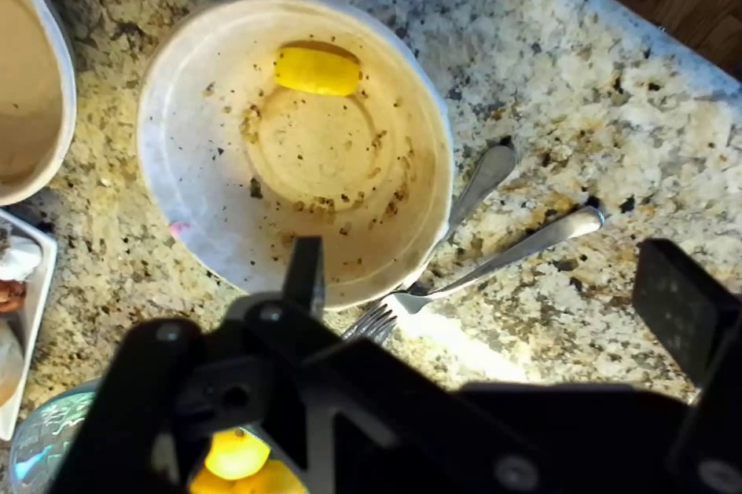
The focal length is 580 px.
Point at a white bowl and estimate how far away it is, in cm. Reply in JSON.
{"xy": [261, 149], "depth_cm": 41.4}
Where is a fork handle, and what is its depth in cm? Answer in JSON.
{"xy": [585, 220], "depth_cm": 38.0}
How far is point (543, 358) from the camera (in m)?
0.437
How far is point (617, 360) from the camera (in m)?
0.423
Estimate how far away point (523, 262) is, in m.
0.407
